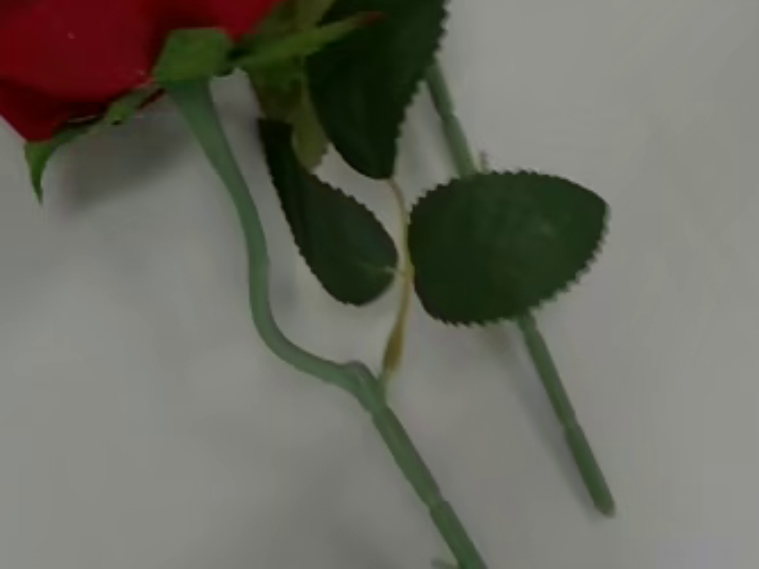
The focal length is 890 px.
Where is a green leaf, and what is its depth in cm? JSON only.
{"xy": [481, 250], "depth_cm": 19.2}
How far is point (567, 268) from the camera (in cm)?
19.1
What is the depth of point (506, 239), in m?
0.190
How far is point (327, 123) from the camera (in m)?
0.212
